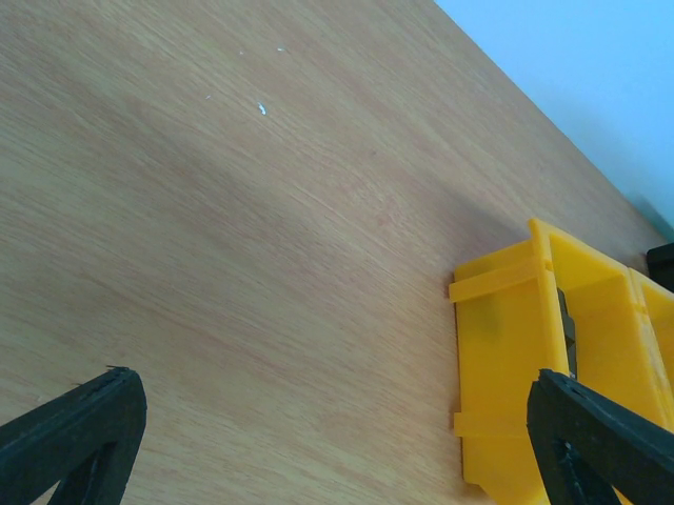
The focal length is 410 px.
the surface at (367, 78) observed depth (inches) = 13
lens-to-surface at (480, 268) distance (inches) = 11
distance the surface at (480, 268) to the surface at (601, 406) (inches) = 9
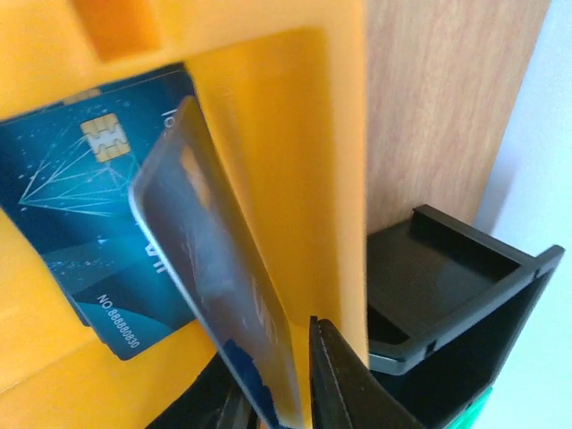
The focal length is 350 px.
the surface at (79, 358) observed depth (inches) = 5
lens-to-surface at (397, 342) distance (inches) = 5
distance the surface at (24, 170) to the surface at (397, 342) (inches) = 5
